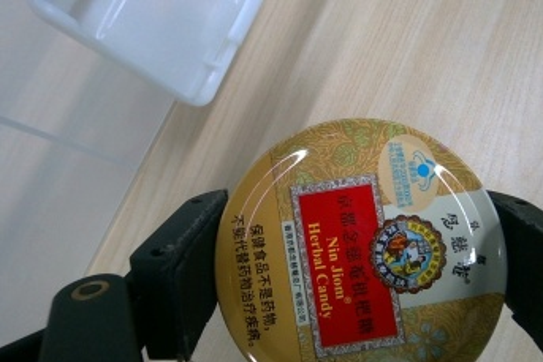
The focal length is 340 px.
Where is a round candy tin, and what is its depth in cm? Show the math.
Pixel: (361, 264)
Edge pixels: (217, 248), (502, 248)
Span in the image = 502 - 217 = 285 px
Physical span ~ 6.4 cm
Depth = focal length * physical span / span in the image = 340 * 6.4 / 285 = 7.6 cm
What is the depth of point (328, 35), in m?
0.168
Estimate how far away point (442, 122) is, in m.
0.163
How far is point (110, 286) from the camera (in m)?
0.063
